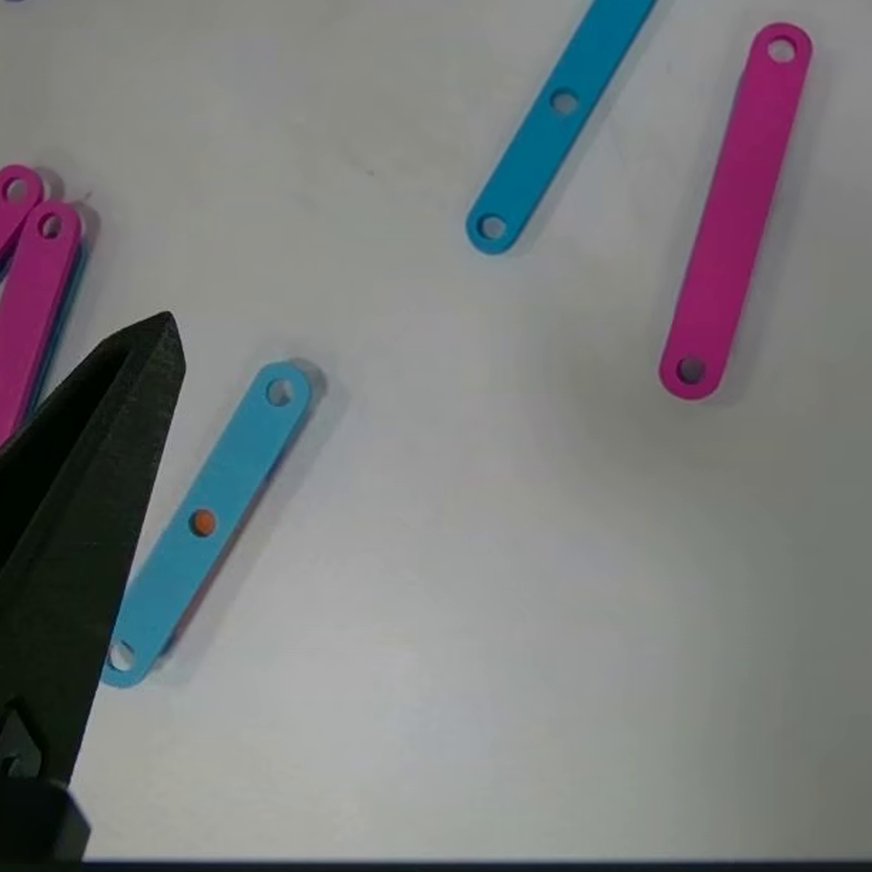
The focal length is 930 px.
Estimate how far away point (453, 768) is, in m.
0.30
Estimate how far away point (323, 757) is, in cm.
30.2
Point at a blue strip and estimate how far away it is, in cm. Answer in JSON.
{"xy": [540, 147], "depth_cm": 32.0}
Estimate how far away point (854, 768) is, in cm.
28.8
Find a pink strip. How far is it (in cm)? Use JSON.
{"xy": [711, 300], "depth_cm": 30.3}
